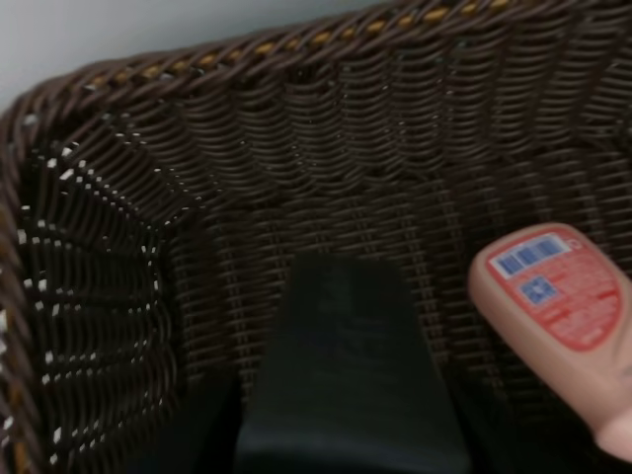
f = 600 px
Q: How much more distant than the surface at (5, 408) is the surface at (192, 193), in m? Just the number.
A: 0.091
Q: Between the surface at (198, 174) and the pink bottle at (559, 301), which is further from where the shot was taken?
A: surface at (198, 174)
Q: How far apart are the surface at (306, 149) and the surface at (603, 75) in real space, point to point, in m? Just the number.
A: 0.120
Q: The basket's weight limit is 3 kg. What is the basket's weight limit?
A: The basket's weight limit is 3 kg.
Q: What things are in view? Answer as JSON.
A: ["woven basket", "pink bottle", "dark gripper"]
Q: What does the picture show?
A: A dark gripper reaches into a brown woven basket that has a pale pink bottle with a red label on its right side.
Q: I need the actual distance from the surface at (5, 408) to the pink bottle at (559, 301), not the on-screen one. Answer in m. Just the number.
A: 0.190
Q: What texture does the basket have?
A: Woven wicker
